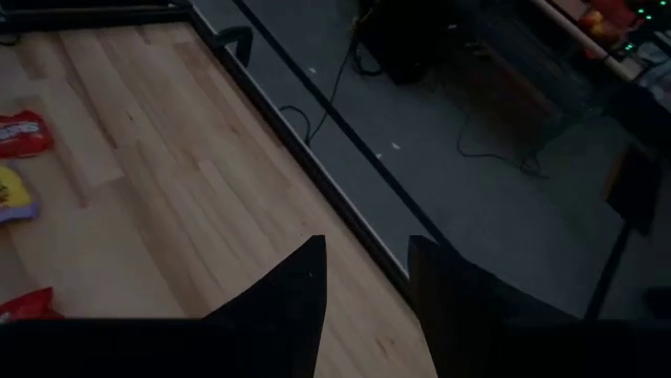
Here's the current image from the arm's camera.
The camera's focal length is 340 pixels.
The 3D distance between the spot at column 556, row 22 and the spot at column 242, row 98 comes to 2.23 m.
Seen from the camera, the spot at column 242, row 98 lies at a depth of 0.64 m.
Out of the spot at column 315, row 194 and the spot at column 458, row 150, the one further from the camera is the spot at column 458, row 150.
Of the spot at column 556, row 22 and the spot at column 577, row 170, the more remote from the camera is the spot at column 577, row 170.
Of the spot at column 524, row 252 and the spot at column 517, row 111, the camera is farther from the spot at column 517, row 111.
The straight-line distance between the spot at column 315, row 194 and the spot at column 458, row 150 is 1.99 m.
